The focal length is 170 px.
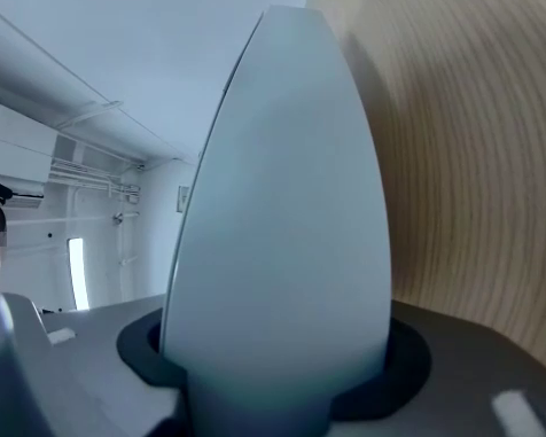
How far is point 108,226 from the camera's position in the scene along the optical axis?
6.971 ft

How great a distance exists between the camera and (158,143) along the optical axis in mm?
1970

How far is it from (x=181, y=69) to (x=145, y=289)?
384.8cm

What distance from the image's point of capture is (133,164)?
8.024ft

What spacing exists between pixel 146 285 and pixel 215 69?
3843mm

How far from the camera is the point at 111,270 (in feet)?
7.285

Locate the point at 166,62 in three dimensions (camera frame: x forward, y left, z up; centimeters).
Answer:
(64.2, 57.7, 83.8)

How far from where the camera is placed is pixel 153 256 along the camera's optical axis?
2.938m

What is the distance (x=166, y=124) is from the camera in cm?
141.8

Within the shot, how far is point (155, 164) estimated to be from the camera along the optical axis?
2694 millimetres

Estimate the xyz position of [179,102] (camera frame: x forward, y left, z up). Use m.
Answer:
(1.061, 0.711, 0.873)

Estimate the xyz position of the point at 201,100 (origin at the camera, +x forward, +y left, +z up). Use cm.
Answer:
(104.2, 51.8, 84.9)

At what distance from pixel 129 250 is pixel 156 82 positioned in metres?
3.000

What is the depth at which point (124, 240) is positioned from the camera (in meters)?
2.492

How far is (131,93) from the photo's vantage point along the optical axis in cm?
87.1
